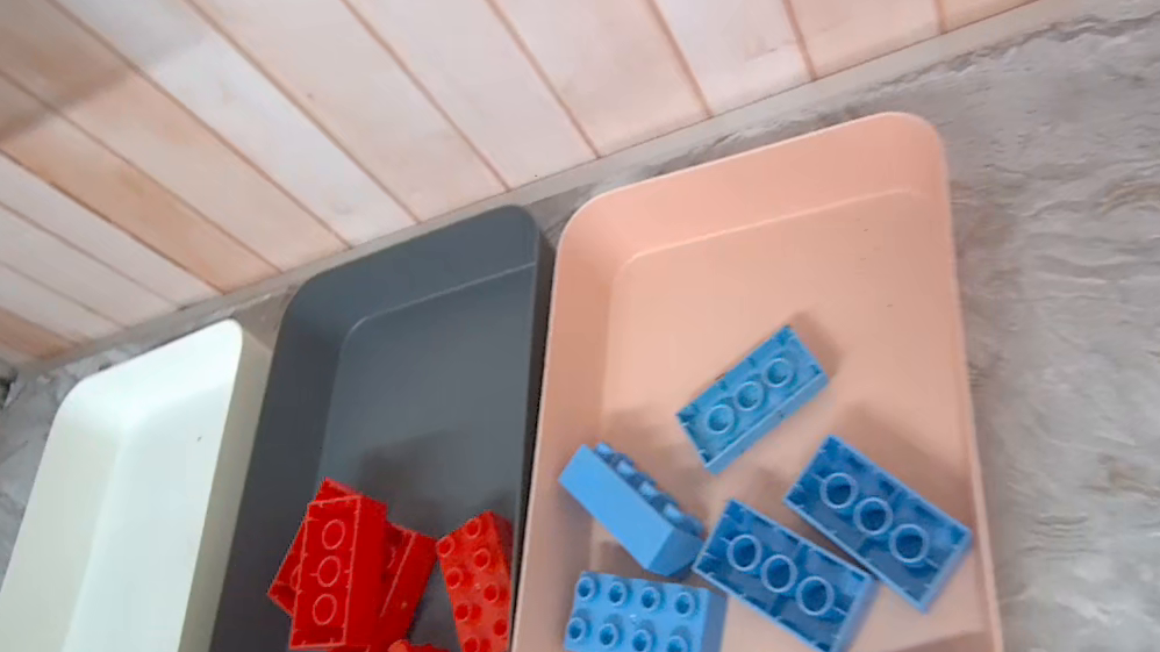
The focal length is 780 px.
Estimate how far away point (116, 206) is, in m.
0.543
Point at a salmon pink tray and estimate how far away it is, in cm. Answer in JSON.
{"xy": [801, 235], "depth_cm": 37.9}
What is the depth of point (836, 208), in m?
0.375
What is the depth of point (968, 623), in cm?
28.2
